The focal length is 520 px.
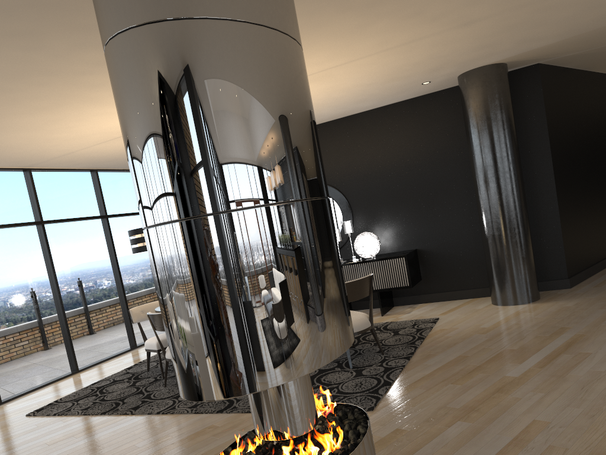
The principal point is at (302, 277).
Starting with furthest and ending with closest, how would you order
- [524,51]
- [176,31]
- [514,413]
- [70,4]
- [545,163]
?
[545,163] > [524,51] > [514,413] > [70,4] > [176,31]

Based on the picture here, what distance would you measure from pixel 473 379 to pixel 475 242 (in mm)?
3254

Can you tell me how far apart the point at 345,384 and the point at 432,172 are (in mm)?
3660

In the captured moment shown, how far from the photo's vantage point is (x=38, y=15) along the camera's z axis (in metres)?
2.77

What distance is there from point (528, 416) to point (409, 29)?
299cm

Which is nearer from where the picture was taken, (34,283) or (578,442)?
(578,442)

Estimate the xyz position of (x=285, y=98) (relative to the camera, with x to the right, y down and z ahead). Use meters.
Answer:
(-0.06, -0.62, 1.82)

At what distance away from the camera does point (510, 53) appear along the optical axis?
5.49 metres

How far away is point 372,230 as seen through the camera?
7379 millimetres

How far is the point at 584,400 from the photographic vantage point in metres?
3.26

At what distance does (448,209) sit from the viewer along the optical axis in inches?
272

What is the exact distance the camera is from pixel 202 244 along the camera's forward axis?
5.38 ft

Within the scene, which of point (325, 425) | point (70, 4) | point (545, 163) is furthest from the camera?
point (545, 163)

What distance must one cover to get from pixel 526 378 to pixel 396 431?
115cm

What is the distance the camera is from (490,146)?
19.4 ft

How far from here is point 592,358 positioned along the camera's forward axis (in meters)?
3.95

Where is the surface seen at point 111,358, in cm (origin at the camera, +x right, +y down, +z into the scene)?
(-276, 117, 753)

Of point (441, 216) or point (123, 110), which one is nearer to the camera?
point (123, 110)

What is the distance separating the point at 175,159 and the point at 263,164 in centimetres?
28

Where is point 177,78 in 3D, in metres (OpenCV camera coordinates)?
(-0.38, -0.60, 1.59)

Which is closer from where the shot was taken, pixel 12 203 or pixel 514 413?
pixel 514 413

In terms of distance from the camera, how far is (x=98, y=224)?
25.1ft

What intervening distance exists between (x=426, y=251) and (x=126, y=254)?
14.8 feet
